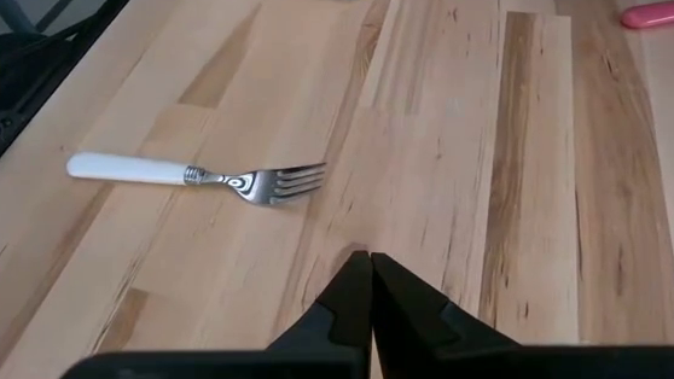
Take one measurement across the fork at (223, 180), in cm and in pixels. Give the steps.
Real size ≈ 16.3 cm
Endpoints: (67, 173), (321, 185)
Apparent size = sqrt((321 - 67)^2 + (185 - 173)^2) = 254 px
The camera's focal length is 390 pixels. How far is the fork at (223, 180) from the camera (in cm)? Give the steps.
Depth = focal length * real size / apparent size = 390 * 16.3 / 254 = 25.0 cm
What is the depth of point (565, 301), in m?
0.184
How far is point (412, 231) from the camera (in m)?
0.209
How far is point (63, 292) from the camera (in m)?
0.209
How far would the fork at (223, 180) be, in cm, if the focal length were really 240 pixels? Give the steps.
Depth = focal length * real size / apparent size = 240 * 16.3 / 254 = 15.4 cm
